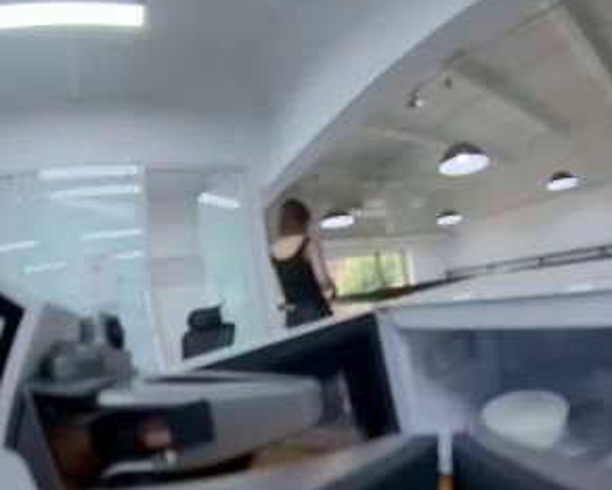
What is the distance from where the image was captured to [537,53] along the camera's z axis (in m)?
2.715

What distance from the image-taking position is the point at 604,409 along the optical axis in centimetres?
25.0

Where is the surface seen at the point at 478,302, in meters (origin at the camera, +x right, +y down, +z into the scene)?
(0.159, 0.054, 0.262)

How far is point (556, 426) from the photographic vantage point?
0.223 metres

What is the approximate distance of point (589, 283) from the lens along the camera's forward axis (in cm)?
18.2

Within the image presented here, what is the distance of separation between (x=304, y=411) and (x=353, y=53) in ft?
6.967

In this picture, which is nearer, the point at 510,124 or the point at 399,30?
the point at 399,30

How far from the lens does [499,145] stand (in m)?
4.639

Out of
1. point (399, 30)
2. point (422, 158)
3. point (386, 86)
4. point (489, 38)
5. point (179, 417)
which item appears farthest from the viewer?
point (422, 158)

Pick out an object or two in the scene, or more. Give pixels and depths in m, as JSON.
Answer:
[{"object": "bowl", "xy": [522, 417], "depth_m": 0.249}]

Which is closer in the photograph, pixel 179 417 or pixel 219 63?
pixel 179 417

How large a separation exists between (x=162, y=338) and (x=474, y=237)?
5.031 metres

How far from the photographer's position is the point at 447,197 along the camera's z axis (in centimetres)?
552.2

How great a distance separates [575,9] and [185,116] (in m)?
3.899

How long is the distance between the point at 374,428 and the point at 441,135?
16.068ft

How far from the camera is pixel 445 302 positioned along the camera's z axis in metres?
0.301

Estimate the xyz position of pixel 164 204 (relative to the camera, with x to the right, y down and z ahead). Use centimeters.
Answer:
(-132.8, -38.4, 313.5)

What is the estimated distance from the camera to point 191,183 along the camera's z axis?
128.58 inches
